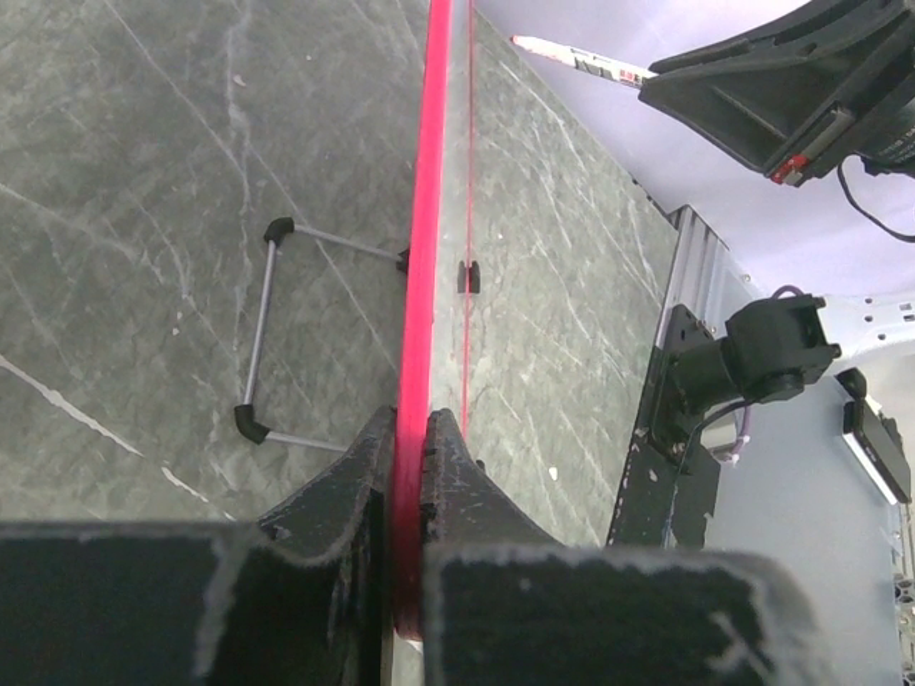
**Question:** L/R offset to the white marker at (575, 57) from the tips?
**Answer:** 7.8 cm to the right.

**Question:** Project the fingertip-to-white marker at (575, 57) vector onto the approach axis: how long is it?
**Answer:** 26.2 cm.

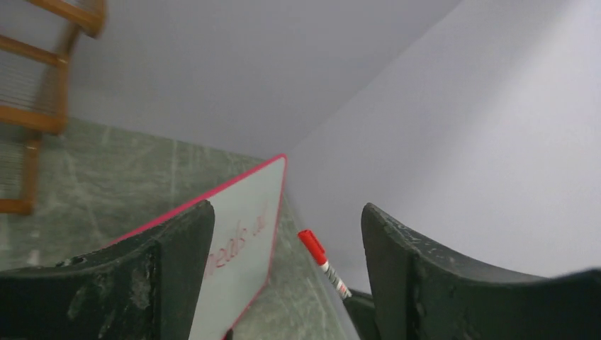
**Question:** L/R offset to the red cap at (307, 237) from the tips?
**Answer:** 1.4 cm to the right.

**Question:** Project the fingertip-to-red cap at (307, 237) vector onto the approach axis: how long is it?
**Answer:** 6.3 cm.

